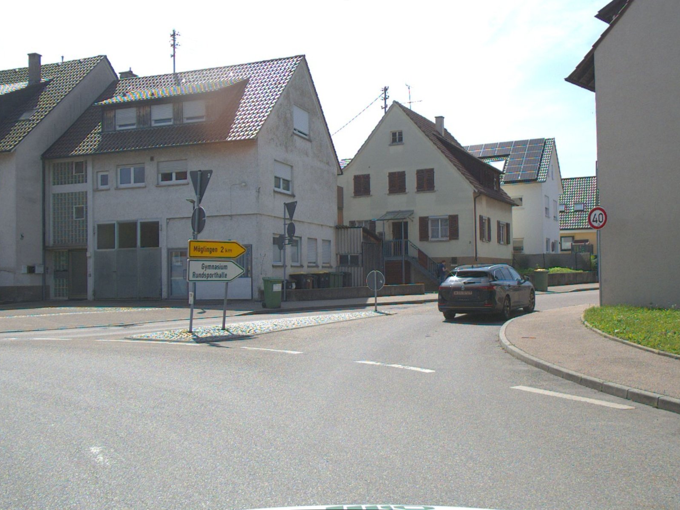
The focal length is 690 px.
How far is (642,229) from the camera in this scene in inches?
729

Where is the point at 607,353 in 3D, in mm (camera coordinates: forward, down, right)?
(11071, 1513, 4330)

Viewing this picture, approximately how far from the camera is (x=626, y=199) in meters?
18.8

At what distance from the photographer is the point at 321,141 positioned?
34405mm

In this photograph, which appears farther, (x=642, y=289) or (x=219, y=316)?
(x=219, y=316)

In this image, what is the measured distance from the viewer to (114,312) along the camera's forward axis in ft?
77.8

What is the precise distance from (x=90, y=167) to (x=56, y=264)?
15.2 feet

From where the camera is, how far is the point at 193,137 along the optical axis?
94.5ft

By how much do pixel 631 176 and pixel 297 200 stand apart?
1609 centimetres

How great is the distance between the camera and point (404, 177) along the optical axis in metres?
39.9

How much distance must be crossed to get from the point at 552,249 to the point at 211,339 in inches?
1608

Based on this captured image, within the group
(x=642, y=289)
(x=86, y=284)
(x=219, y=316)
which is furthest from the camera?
(x=86, y=284)

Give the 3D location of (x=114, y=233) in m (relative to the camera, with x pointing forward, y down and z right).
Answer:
(31.74, -0.95, -10.40)

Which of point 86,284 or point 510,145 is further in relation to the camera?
point 510,145

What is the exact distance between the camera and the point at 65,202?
31142 mm

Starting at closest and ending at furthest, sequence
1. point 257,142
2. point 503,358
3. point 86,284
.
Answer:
point 503,358, point 257,142, point 86,284

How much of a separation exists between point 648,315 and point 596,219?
4.64 metres

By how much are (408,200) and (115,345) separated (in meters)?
27.7

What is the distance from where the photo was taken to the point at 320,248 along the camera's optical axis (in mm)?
34153

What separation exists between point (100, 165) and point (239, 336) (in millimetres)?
18088

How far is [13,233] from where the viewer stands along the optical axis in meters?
29.4

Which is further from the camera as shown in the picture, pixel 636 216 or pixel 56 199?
pixel 56 199

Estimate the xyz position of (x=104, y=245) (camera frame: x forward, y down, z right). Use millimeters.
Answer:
(31048, -409, -10625)
